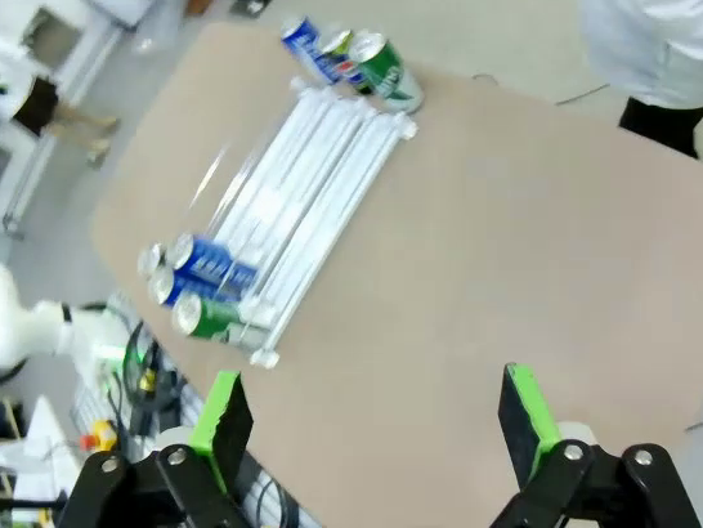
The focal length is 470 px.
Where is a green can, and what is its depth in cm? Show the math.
Position in the image: (393, 83)
Edges: (371, 82), (401, 60)
Apparent size = √((401 - 371)² + (82 - 60)²) = 37 px
Actual size ≈ 4.8 cm
Distance = focal length × actual size / apparent size = 470 × 4.8 / 37 = 61.0 cm
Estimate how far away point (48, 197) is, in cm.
330.0
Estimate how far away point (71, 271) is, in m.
2.684
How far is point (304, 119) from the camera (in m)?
0.728
